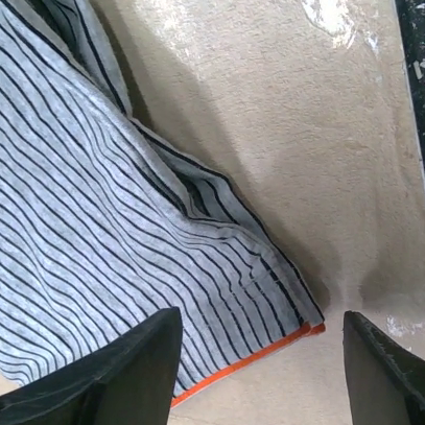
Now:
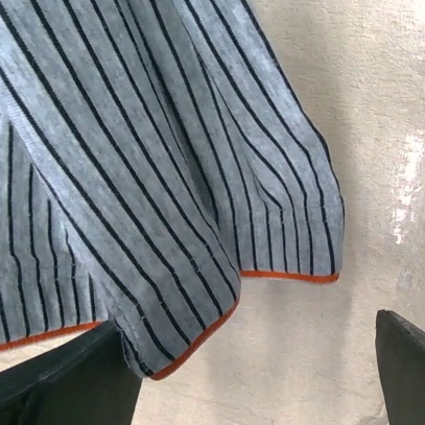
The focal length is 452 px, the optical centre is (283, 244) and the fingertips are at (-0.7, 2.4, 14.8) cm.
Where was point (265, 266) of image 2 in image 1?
[232, 359]
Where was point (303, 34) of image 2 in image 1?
[196, 128]
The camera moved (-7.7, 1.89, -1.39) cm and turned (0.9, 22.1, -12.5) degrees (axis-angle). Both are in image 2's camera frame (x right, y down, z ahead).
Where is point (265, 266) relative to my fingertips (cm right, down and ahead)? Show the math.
In image 1: (232, 359)
Lens distortion: small
With the camera's turn undone = (232, 359) rotated by (-0.9, -22.1, 12.5) degrees = (8, 347)
Disparity in x = 8 - 265 = -257 px
Pixels from centre = 8 - 283 = -275 px
Depth = (focal length × move right - pixels from centre × move ahead) / disparity = (452 × (-7.7) - (-275) × (-1.39)) / (-257) = (-3480.4 - 382.25) / (-257) = -3862.65 / (-257) = 15.0 cm
Right of the camera = (x - centre x) × depth / focal length = (265 - 283) × 15.0 / 452 = -0.6 cm
Down from the camera = (y - centre y) × depth / focal length = (266 - 244) × 15.0 / 452 = 0.7 cm
From the fingertips = (right, down, depth) - fingertips = (-0.6, 0.7, 15.0) - (-0.7, 2.4, 14.8) = (0.1, -1.7, 0.2) cm
Would the fingertips close on that exact spot? maybe
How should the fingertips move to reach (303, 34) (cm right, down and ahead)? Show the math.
In image 1: (196, 128)
Lens distortion: small
With the camera's turn undone = (196, 128) rotated by (-0.9, -22.1, 12.5) degrees = (26, 79)
Disparity in x = 26 - 303 = -277 px
Pixels from centre = 26 - 283 = -257 px
Depth = (focal length × move right - pixels from centre × move ahead) / disparity = (452 × (-7.7) - (-257) × (-1.39)) / (-277) = (-3480.4 - 357.23) / (-277) = -3837.63 / (-277) = 13.9 cm
Right of the camera = (x - centre x) × depth / focal length = (303 - 283) × 13.9 / 452 = 0.6 cm
Down from the camera = (y - centre y) × depth / focal length = (34 - 244) × 13.9 / 452 = -6.5 cm
From the fingertips = (right, down, depth) - fingertips = (0.6, -6.5, 13.9) - (-0.7, 2.4, 14.8) = (1.3, -8.9, -0.9) cm
Would the fingertips close on that exact spot? no
